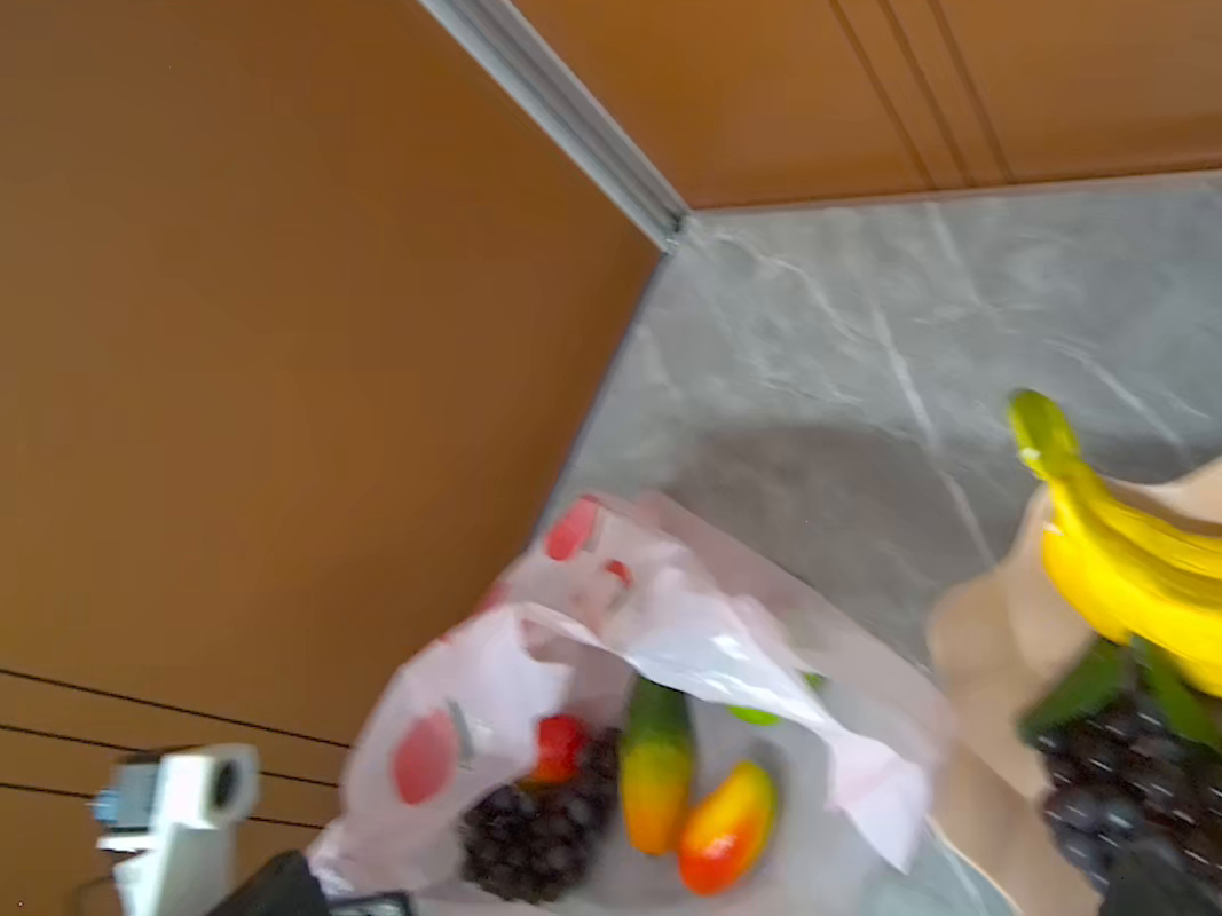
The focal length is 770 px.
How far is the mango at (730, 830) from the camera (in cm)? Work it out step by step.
Actual size ≈ 8.1 cm
Edge pixels: (681, 880), (775, 786)
Size in pixels = √((775 - 681)² + (880 - 786)²) = 133 px
Depth = focal length · actual size / size in pixels = 770 · 8.1 / 133 = 46.9 cm
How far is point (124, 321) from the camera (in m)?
0.58
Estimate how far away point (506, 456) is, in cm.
82.8
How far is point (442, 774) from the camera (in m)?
0.49
